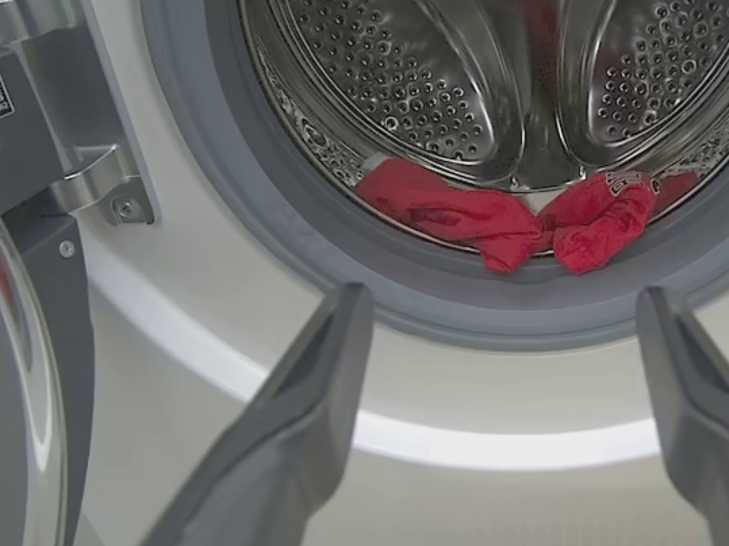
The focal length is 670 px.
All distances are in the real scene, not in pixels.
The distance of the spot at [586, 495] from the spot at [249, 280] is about 225 mm.
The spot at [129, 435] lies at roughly 418 mm from the camera.
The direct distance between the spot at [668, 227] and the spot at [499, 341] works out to 110 mm.
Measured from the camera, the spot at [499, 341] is 356 mm away.
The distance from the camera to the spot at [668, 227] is 337 mm.
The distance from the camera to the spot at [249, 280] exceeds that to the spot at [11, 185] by 77 mm.
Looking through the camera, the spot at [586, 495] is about 389 mm away.
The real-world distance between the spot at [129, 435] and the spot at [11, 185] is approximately 180 mm.
